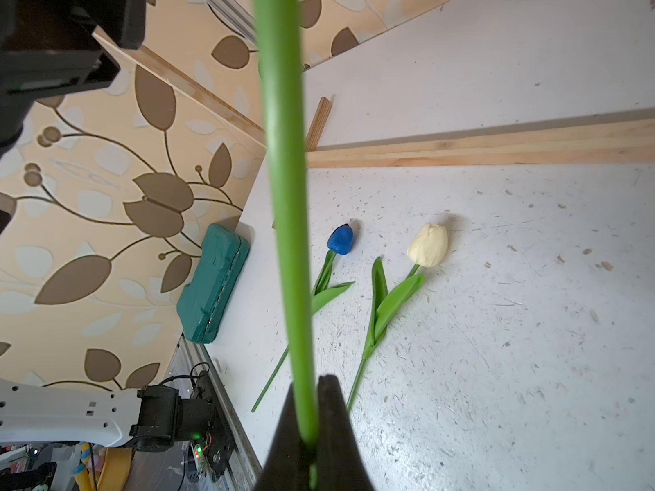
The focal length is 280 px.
The estimated depth of the blue tulip at (340, 239) from the camera is thirty-eight centimetres.
The distance between the lens and the surface at (221, 62) is sixty-seven centimetres.
Measured from the camera, the farther of the surface at (350, 28) and the surface at (562, 281) is the surface at (350, 28).
The direct distance between the cream tulip at (428, 246) and the blue tulip at (340, 239) works out to thirteen centimetres.
